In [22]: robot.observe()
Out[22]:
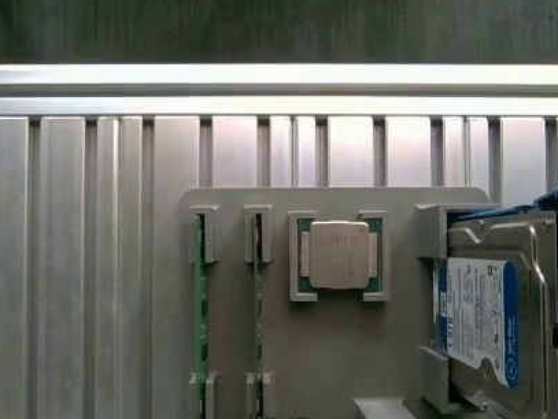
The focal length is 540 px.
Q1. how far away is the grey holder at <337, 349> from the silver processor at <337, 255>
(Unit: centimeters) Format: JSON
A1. {"answer_cm": 6.5}

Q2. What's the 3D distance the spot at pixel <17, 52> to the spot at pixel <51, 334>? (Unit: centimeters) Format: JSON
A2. {"answer_cm": 105.2}

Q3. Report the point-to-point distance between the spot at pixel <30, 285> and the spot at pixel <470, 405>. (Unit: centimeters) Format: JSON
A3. {"answer_cm": 29.3}

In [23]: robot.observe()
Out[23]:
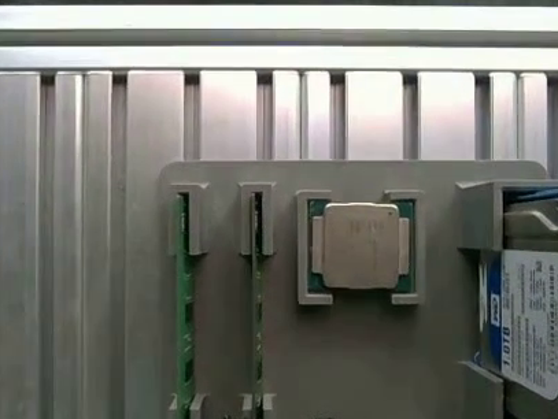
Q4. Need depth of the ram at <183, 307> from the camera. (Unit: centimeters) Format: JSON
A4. {"answer_cm": 26.0}

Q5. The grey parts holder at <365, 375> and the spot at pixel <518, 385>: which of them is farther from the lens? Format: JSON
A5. {"answer": "grey parts holder at <365, 375>"}

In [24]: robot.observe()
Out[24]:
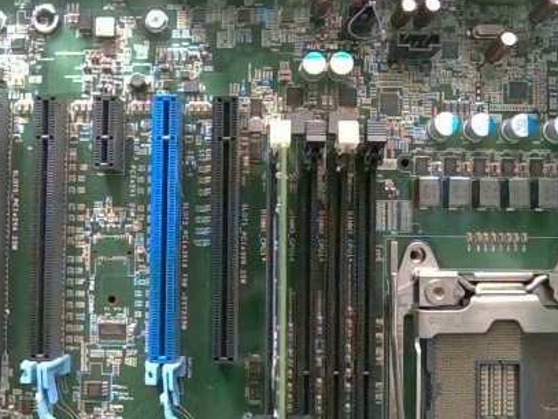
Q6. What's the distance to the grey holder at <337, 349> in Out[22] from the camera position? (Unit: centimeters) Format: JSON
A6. {"answer_cm": 35.8}

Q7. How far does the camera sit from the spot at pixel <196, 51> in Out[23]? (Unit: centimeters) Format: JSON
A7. {"answer_cm": 29.7}

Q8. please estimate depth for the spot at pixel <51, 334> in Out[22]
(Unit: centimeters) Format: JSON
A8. {"answer_cm": 35.6}

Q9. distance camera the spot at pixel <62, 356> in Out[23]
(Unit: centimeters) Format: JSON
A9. {"answer_cm": 28.3}

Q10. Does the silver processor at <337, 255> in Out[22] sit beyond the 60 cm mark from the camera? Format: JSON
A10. {"answer": false}

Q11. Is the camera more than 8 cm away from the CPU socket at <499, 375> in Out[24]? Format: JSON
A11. {"answer": true}

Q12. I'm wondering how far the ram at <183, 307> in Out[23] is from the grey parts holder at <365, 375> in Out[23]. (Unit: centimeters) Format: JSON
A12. {"answer_cm": 10.4}

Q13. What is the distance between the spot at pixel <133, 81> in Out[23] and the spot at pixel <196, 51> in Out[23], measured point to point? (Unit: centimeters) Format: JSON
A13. {"answer_cm": 3.8}

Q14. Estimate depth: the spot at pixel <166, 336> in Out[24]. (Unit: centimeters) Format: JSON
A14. {"answer_cm": 17.8}

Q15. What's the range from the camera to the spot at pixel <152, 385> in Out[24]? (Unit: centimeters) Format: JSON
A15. {"answer_cm": 18.5}

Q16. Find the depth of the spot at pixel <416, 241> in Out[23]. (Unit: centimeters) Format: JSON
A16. {"answer_cm": 27.6}

